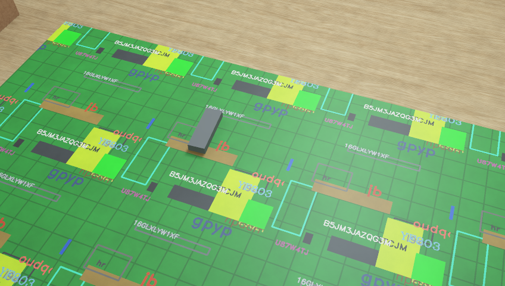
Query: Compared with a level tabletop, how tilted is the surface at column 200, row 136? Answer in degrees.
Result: 0°
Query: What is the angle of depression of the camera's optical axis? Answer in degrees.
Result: 50°
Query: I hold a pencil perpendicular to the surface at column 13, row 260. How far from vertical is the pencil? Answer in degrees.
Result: 0°
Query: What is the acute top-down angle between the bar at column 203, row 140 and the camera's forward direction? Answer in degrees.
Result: 18°
